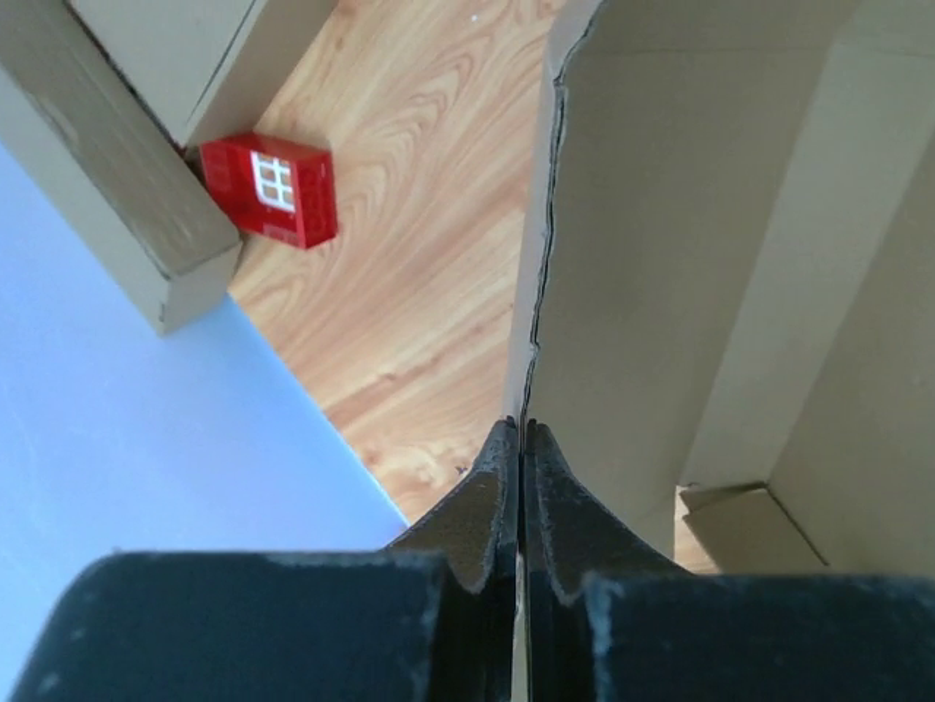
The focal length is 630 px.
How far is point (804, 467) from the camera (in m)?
0.365
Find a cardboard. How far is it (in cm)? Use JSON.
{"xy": [206, 57], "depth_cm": 37.3}
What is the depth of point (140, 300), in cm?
54.4
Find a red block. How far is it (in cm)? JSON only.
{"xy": [266, 174], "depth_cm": 44.0}
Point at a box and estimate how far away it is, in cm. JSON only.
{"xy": [826, 337], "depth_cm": 33.2}
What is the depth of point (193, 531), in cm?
54.9
